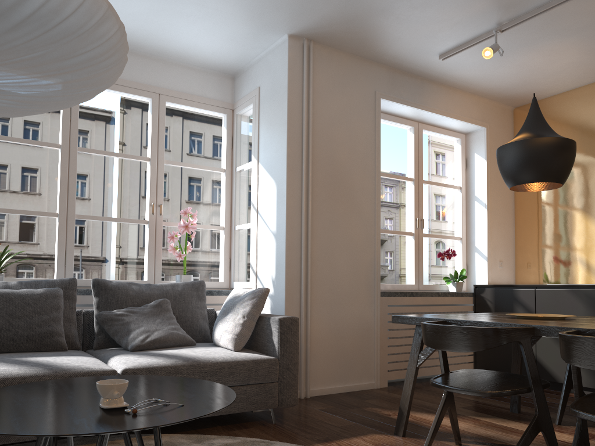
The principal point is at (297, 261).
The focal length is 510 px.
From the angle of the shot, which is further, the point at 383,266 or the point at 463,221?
the point at 383,266

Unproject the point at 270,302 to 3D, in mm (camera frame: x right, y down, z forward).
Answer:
(-213, 320, 4048)

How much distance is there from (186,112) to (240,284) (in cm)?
5272

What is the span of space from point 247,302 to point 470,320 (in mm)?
1418

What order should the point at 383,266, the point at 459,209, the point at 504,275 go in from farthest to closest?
the point at 383,266 > the point at 459,209 > the point at 504,275

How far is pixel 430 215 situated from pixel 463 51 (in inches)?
1850

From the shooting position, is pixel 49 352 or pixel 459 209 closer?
pixel 49 352

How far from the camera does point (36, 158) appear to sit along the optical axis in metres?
52.5

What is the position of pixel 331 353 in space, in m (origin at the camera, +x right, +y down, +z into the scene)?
(0.27, 0.73, 4.08)

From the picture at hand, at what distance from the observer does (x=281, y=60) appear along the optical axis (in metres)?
4.05

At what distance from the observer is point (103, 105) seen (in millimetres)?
26049

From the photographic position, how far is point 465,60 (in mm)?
4386

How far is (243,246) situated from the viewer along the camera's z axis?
99.8 ft

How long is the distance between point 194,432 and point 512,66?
3965 millimetres

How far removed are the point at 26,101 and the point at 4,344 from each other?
168cm

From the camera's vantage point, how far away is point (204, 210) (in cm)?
5362

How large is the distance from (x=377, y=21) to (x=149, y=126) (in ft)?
107

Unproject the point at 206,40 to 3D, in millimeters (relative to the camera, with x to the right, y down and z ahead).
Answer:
(-723, -1755, 4084)

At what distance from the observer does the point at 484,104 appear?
5.25 m

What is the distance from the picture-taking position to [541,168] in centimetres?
273

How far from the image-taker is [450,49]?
4188mm

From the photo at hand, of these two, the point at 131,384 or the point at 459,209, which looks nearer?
the point at 131,384

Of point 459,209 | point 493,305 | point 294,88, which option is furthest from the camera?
point 459,209
